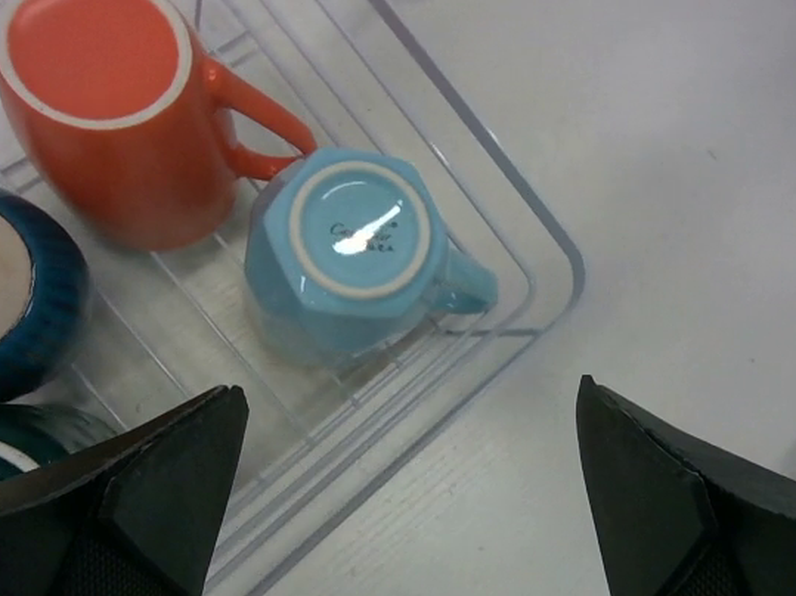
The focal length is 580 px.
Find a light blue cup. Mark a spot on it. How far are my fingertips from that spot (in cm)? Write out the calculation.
Where the fingertips would meet: at (404, 427), depth ≈ 14.8 cm
Light blue cup: at (353, 260), depth ≈ 18.9 cm
Ahead = object depth - fingertip depth = 18.9 - 14.8 = 4.1 cm
Right of the fingertips ≈ -1.9 cm
Down from the fingertips ≈ -4.8 cm
Straight-line distance = sqrt(ahead^2 + right^2 + down^2) = sqrt(4.1^2 + (-1.9)^2 + (-4.8)^2) = 6.6 cm
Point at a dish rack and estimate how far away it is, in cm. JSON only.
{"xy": [319, 40], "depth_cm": 33.7}
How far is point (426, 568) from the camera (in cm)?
31.2
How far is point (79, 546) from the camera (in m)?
0.082
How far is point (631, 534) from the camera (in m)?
0.108
